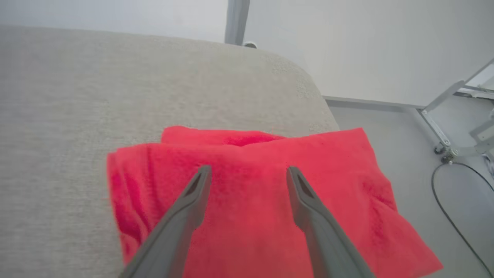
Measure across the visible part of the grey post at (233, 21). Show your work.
Real size ≈ 4.6 cm
Edges: (226, 21), (246, 23)
Size in pixels = √((246 − 226)² + (23 − 21)²) = 20 px
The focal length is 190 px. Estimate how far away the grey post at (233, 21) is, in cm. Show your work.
Distance = focal length × real size / size in pixels = 190 × 4.6 / 20 = 43.7 cm
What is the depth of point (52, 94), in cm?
17.7
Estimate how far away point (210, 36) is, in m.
0.426
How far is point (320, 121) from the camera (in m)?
0.246
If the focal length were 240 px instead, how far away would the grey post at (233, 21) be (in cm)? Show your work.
Distance = focal length × real size / size in pixels = 240 × 4.6 / 20 = 55.2 cm
